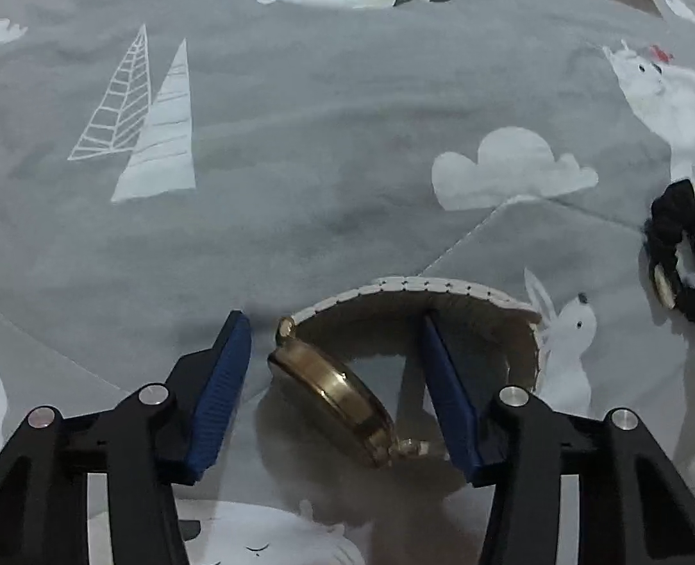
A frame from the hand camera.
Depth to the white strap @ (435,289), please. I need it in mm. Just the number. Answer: 114
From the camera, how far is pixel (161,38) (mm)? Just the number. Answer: 149
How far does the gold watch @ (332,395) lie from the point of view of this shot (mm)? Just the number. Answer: 90
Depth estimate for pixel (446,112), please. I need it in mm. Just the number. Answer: 150
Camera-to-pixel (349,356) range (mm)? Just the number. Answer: 127
